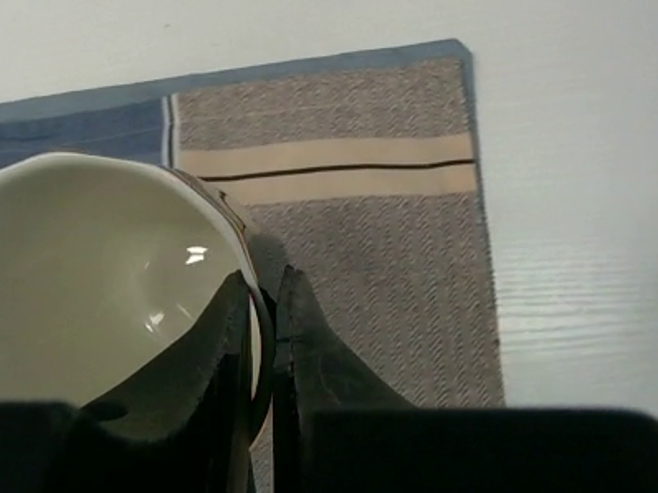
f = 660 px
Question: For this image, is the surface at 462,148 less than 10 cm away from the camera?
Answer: No

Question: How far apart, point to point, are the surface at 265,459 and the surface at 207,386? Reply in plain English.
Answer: Roughly 4.0 cm in a straight line.

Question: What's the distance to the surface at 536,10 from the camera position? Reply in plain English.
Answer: About 31.8 cm from the camera.

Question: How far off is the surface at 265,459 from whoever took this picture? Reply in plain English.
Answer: About 4.4 cm.

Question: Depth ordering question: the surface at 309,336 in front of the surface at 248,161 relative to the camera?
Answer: Yes

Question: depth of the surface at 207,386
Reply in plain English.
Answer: I'd estimate 8.3 cm.

